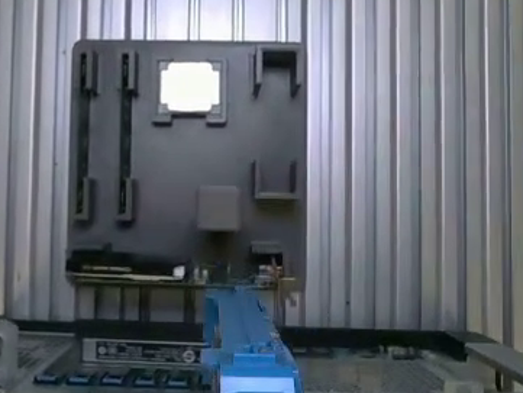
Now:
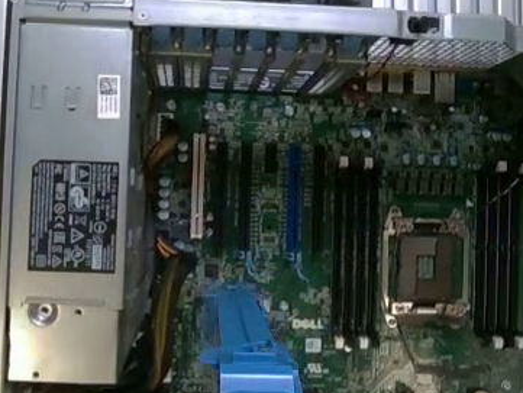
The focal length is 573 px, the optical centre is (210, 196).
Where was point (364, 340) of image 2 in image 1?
out of view
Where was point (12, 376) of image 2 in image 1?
out of view
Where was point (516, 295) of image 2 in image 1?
out of view
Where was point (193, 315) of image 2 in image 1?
out of view
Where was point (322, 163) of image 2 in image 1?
out of view
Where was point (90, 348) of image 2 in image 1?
out of view
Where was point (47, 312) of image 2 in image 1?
out of view
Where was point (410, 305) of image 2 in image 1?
out of view
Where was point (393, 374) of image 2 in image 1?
out of view
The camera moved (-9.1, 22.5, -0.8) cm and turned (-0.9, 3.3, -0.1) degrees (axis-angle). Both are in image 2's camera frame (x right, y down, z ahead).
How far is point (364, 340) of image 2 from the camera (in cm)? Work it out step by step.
In image 1: out of view, so can't triangulate
Depth by eye ≈ 46.4 cm
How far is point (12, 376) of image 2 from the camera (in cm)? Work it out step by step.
In image 1: out of view, so can't triangulate
Depth by eye ≈ 32.5 cm
